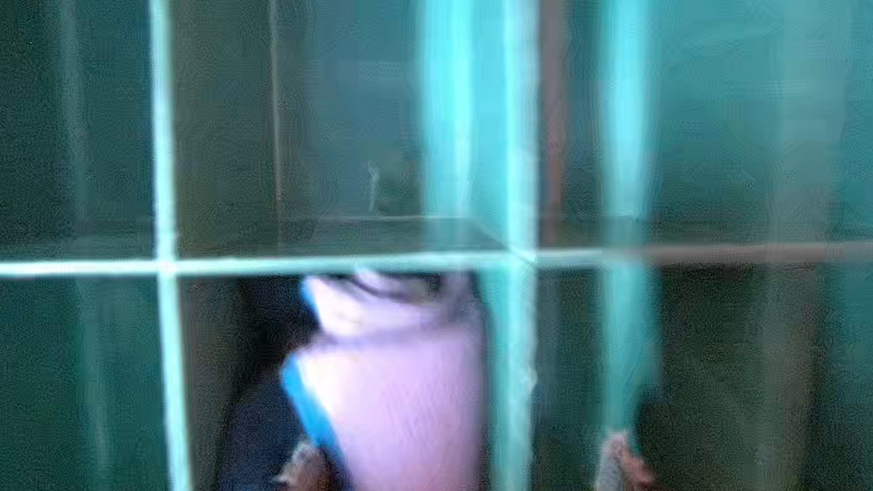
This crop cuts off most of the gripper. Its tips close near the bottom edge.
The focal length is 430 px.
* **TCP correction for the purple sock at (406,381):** left: 1.1 cm, up: 2.2 cm
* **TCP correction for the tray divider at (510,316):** right: 1.0 cm, up: 3.5 cm
